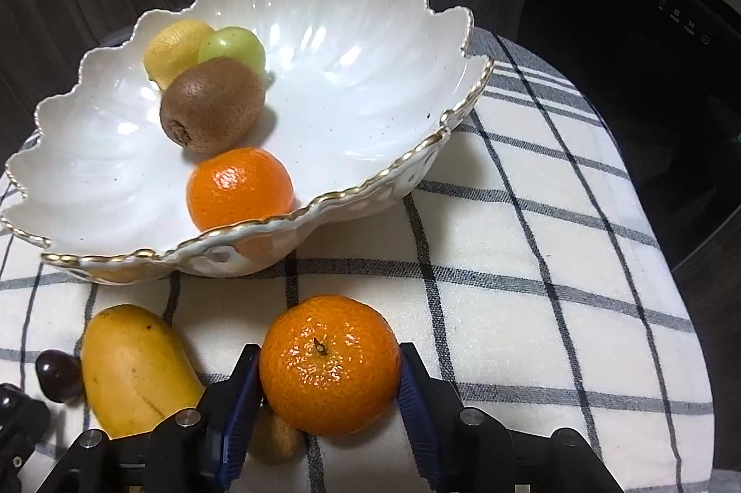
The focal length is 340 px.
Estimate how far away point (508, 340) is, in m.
0.129
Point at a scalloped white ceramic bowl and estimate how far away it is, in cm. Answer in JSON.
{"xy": [373, 79], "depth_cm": 20.2}
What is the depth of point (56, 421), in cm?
12.5
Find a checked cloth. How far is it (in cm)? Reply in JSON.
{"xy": [522, 269], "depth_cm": 14.4}
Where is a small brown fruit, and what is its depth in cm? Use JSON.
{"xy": [210, 106], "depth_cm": 15.4}
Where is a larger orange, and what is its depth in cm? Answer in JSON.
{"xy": [330, 355], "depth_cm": 9.4}
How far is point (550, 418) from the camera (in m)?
0.109
